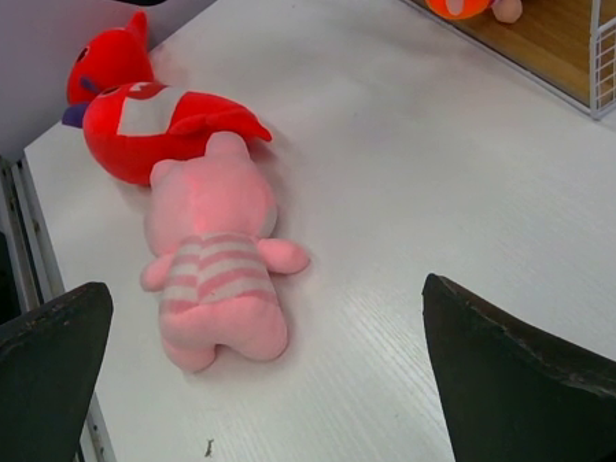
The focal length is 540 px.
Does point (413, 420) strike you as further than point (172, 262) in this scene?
No

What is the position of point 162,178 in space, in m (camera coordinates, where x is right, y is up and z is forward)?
(-0.125, 0.045, 0.460)

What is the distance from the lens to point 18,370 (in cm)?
9.6

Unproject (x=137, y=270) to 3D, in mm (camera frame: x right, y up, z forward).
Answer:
(-165, -38, 518)

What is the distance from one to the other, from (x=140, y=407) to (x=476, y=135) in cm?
35.1

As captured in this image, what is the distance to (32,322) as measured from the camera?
10.6 centimetres

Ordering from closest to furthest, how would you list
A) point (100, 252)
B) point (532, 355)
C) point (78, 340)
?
point (532, 355)
point (78, 340)
point (100, 252)

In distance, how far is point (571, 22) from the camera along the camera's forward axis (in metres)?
0.465

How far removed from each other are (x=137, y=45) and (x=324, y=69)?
235 mm

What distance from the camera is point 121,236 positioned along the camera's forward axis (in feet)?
1.830

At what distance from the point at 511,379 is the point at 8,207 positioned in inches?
28.55

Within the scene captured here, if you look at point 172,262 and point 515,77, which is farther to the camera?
point 515,77

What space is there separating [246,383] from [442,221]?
0.191m

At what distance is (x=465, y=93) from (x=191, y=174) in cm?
25.1

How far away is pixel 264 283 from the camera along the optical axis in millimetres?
394

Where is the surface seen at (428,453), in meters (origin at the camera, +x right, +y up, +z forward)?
(0.072, -0.133, 0.329)

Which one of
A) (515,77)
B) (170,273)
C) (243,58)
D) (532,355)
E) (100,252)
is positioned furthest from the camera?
(243,58)

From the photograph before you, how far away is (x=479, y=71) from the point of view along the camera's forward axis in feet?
1.614

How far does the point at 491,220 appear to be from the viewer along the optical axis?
1.321ft

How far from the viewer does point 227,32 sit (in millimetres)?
714

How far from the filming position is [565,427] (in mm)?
75

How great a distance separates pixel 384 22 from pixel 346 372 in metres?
0.392

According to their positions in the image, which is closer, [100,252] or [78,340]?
[78,340]
